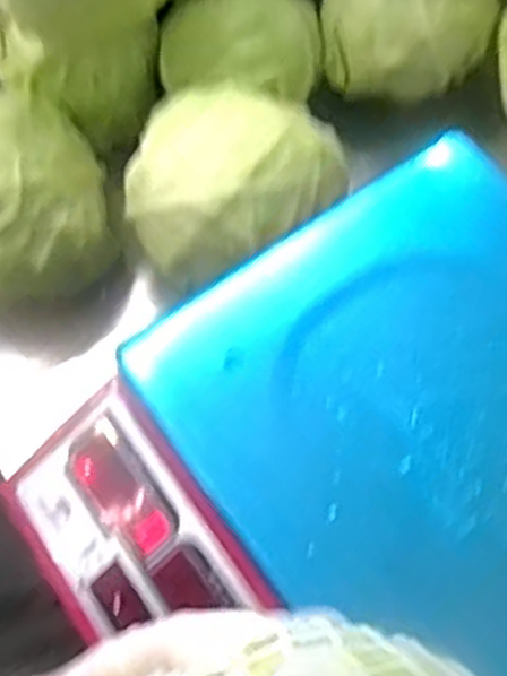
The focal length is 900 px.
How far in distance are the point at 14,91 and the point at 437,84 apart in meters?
0.269

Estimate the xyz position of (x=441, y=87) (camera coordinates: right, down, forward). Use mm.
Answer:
(125, -167, 583)

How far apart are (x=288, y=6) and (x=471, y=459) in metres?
0.301

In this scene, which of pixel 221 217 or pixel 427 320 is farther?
pixel 221 217

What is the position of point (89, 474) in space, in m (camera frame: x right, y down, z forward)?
(-0.083, 0.069, 0.466)

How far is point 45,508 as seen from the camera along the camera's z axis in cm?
47.3

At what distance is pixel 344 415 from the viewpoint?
0.415 metres

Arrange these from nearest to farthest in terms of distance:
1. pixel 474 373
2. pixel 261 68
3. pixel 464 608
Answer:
pixel 464 608
pixel 474 373
pixel 261 68

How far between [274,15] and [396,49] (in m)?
0.080

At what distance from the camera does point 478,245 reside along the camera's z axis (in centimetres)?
44.5

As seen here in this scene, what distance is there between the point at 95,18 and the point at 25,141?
0.081 m

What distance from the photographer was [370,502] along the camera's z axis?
399mm

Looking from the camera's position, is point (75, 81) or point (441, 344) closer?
point (441, 344)

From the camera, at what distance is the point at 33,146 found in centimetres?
49.7

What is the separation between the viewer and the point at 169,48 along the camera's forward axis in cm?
56.9

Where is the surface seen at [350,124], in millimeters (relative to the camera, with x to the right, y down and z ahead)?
(66, -146, 605)

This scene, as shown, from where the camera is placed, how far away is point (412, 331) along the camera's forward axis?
42.9 centimetres

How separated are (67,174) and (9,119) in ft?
0.142

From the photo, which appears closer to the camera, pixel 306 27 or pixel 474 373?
pixel 474 373

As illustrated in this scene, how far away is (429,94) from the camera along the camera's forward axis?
584 millimetres

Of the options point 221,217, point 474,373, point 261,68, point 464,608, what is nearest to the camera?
point 464,608

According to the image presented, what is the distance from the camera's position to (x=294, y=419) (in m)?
0.415

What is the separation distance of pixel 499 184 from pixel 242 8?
0.196 m
